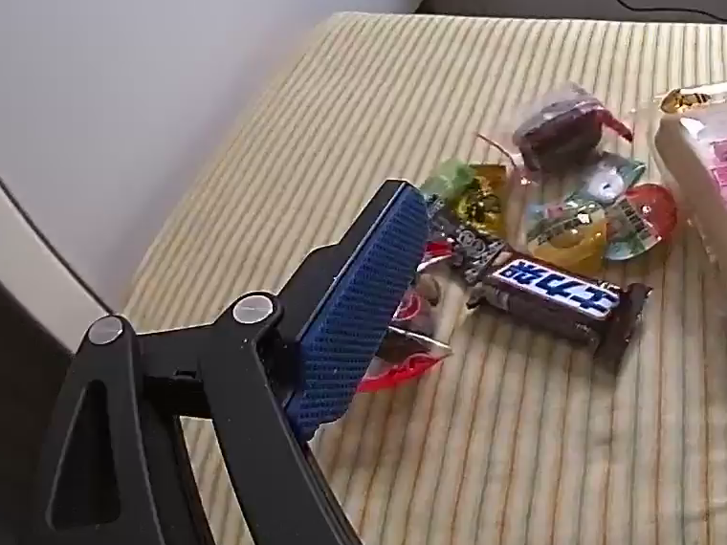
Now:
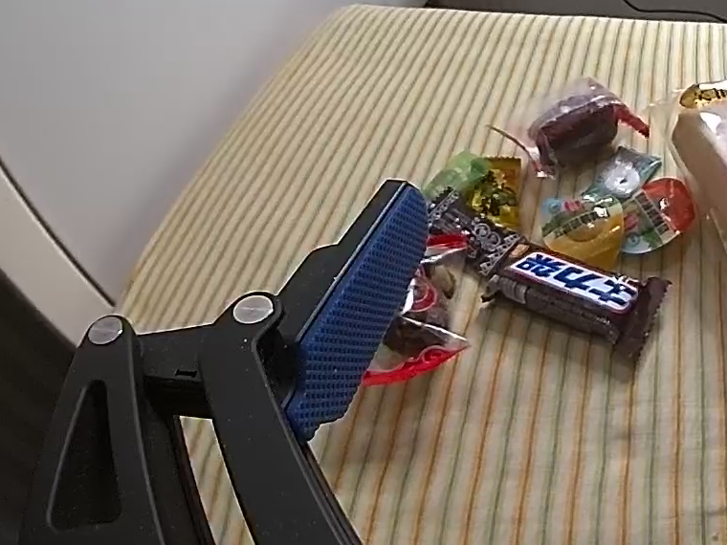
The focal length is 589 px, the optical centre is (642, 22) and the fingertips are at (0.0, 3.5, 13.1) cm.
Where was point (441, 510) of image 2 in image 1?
[427, 514]
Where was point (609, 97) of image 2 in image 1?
[592, 102]
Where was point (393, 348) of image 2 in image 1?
[381, 355]
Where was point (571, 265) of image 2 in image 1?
[553, 272]
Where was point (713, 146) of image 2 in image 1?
[694, 152]
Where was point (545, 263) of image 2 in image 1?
[528, 270]
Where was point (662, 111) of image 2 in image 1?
[645, 116]
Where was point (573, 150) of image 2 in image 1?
[557, 156]
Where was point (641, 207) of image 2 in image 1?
[623, 213]
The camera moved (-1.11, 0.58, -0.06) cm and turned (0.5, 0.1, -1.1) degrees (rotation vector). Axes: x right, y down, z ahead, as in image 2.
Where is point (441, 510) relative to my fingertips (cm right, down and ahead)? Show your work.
In image 1: (427, 514)
Lens distortion: too large to triangulate
Estimated depth ~ 15.3 cm
Right of the camera ~ -7.5 cm
Down from the camera ~ 18.2 cm
Offset = (right, down, depth) - fingertips = (-7.5, 18.2, 15.3) - (0.0, 3.5, 13.1) = (-7.5, 14.7, 2.2) cm
If I closed now, would that point be between the fingertips? no
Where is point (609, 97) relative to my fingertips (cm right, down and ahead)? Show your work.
In image 1: (592, 102)
Lens distortion: small
With the camera's turn undone = (592, 102) rotated by (-0.5, -0.1, 1.1) degrees = (589, 106)
Disparity in x = 589 - 609 = -20 px
Pixels from centre = 589 - 642 = -53 px
Depth = (focal length * move right - pixels from centre * move ahead) / disparity = (589 * (-1.11) - (-53) * (-0.06)) / (-20) = (-653.79 - 3.18) / (-20) = -656.97 / (-20) = 32.8 cm
Right of the camera = (x - centre x) * depth / focal length = (609 - 642) * 32.8 / 589 = -1.8 cm
Down from the camera = (y - centre y) * depth / focal length = (97 - 22) * 32.8 / 589 = 4.2 cm
Offset = (right, down, depth) - fingertips = (-1.8, 4.2, 32.8) - (0.0, 3.5, 13.1) = (-1.8, 0.7, 19.7) cm
If I closed now, would that point be between the fingertips? no
